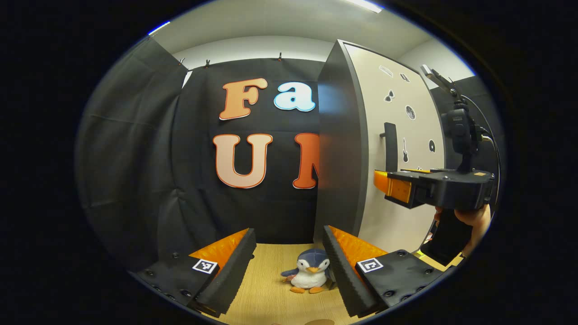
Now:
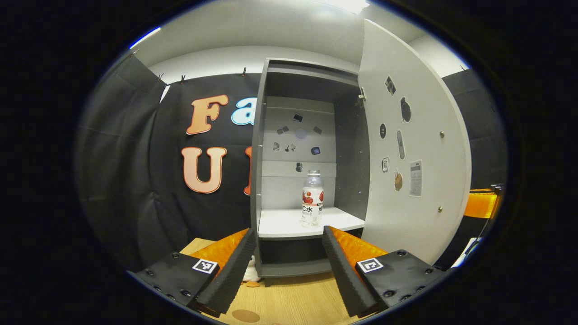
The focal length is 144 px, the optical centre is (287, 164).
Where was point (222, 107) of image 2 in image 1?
[261, 91]
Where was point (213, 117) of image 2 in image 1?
[252, 101]
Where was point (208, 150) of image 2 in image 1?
[249, 138]
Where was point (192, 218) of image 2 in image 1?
[224, 218]
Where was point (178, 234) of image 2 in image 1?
[205, 237]
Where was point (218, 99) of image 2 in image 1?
[255, 83]
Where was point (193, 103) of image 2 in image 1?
[225, 86]
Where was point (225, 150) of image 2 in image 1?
[270, 137]
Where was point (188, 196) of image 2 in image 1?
[222, 192]
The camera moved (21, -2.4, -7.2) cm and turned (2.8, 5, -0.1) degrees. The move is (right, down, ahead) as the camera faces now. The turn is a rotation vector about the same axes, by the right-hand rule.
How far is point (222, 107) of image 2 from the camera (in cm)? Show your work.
Same point in image 1: (261, 91)
Lens distortion: too large to triangulate
Depth by eye: about 78.8 cm
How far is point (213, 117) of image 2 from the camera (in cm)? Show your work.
Same point in image 1: (252, 101)
Lens distortion: too large to triangulate
Depth by eye: about 77.6 cm
